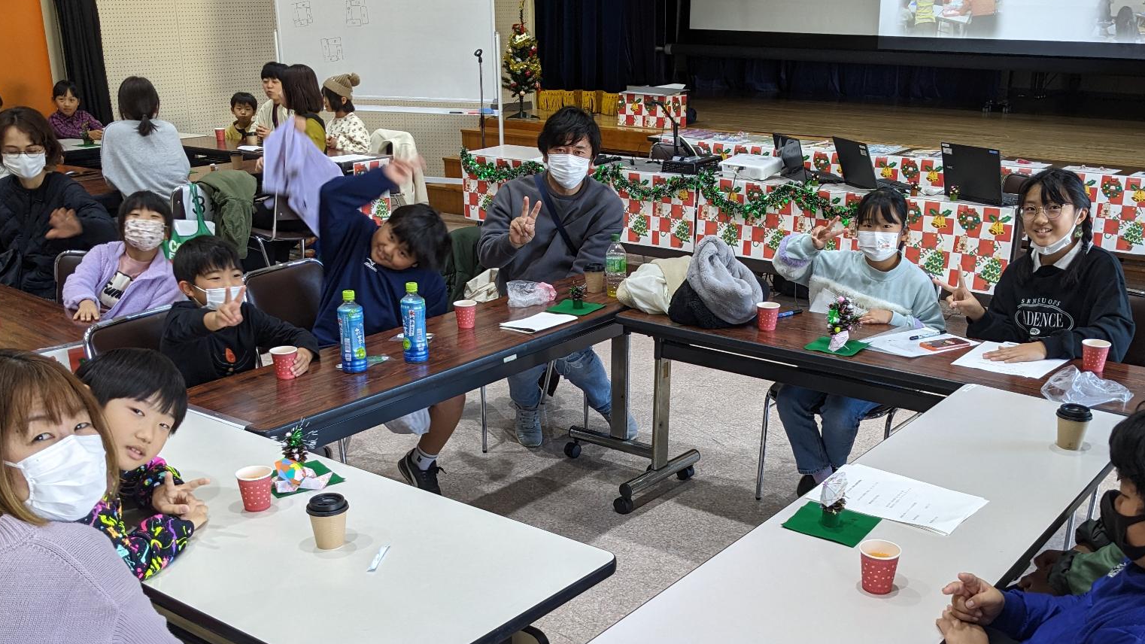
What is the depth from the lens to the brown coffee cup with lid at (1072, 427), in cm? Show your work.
Opposite edges: (1074, 403), (1074, 451)
Physical span parallel to the image plane: about 11.5 cm
Span in the image = 451 - 403 = 48 px
Focal length: about 1120 px
Depth = focal length * physical span / span in the image = 1120 * 11.5 / 48 = 268.3 cm
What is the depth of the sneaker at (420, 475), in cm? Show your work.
Opposite edges: (397, 462), (441, 493)
Physical span parallel to the image plane: about 19.2 cm
Span in the image = sqrt((441 - 397)^2 + (493 - 462)^2) = 54 px
Depth = focal length * physical span / span in the image = 1120 * 19.2 / 54 = 398.2 cm
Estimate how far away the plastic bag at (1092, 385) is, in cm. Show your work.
Opposite edges: (1044, 382), (1133, 395)
Physical span parallel to the image plane: about 24.8 cm
Span in the image = sqrt((1133 - 1044)^2 + (395 - 382)^2) = 90 px
Depth = focal length * physical span / span in the image = 1120 * 24.8 / 90 = 308.6 cm
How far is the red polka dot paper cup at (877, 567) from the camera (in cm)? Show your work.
Opposite edges: (879, 539), (879, 595)
Physical span parallel to the image plane: about 10.0 cm
Span in the image = 595 - 539 = 56 px
Depth = focal length * physical span / span in the image = 1120 * 10.0 / 56 = 200.0 cm
